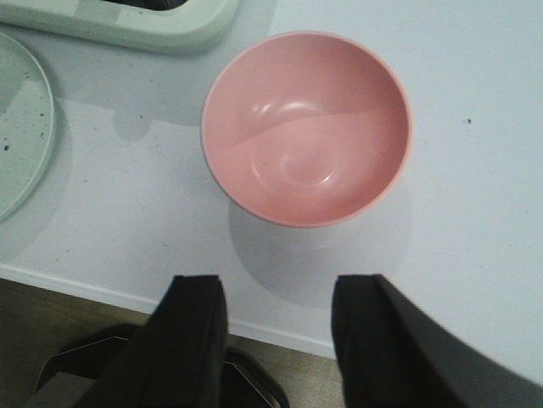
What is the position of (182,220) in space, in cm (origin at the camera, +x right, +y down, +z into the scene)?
(-6.5, 2.0, 31.7)

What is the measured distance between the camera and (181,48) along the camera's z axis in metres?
0.311

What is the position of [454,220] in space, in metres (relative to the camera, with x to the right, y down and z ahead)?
(0.135, 0.019, 0.305)

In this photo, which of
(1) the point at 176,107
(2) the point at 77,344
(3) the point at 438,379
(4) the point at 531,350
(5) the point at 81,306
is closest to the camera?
(3) the point at 438,379

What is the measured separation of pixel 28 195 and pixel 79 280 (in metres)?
0.077

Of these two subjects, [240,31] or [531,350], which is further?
[240,31]

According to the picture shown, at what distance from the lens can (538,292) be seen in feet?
0.952

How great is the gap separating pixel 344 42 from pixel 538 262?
0.204 metres

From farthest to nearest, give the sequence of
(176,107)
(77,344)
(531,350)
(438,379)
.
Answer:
(77,344), (176,107), (531,350), (438,379)

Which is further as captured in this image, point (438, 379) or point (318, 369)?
point (318, 369)

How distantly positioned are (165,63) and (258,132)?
10.8 cm

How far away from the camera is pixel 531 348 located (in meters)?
0.282

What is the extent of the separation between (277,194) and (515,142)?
0.603 feet

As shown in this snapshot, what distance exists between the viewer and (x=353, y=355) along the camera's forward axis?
86 mm

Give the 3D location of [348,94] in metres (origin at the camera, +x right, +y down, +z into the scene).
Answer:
(0.059, -0.073, 0.309)

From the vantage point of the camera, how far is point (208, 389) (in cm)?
8.3

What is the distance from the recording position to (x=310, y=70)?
1.010 feet

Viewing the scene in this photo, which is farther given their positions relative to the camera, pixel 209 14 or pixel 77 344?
pixel 77 344

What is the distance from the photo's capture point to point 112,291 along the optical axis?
30.6 cm

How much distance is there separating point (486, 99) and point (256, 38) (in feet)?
0.622

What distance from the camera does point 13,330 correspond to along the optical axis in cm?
102.0

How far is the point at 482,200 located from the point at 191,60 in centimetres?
25.2

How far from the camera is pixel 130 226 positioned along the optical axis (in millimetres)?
317
